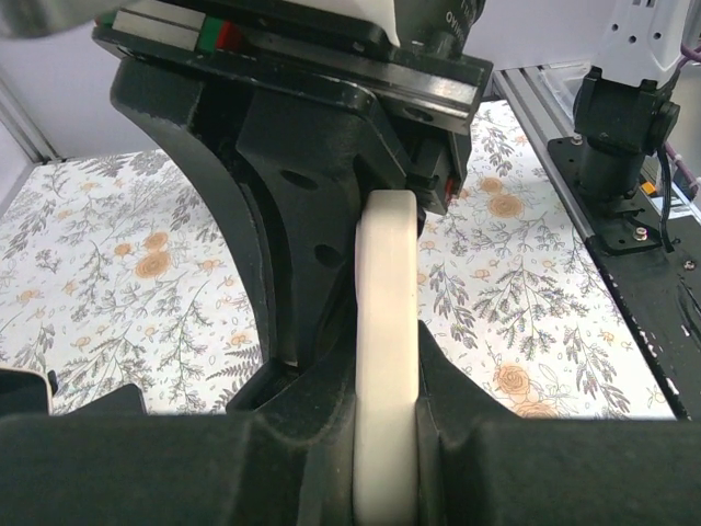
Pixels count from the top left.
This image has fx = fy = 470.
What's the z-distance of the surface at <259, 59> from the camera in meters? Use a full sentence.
The camera sees the surface at <259, 59> at a depth of 0.089 m.
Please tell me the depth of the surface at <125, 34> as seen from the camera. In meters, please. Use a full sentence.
The distance between the lens and the surface at <125, 34> is 0.097 m.
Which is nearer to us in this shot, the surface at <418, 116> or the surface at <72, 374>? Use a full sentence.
The surface at <418, 116> and the surface at <72, 374> differ in depth, and the closer of them is the surface at <418, 116>.
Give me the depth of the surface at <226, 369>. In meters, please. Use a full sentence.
The surface at <226, 369> appears at a camera distance of 0.441 m.
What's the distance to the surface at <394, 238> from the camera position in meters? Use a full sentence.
Measured from the camera, the surface at <394, 238> is 0.098 m away.
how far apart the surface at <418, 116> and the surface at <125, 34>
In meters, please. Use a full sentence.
The surface at <418, 116> and the surface at <125, 34> are 0.060 m apart.
